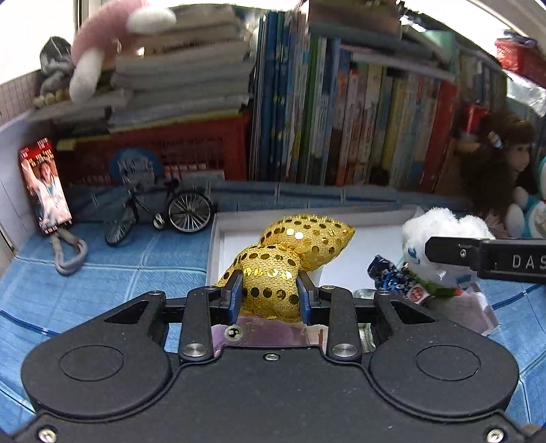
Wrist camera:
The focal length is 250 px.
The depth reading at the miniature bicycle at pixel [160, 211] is 342 mm.
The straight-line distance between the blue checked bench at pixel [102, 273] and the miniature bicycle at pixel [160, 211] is 123 mm.
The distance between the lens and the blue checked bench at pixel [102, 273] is 262 mm.
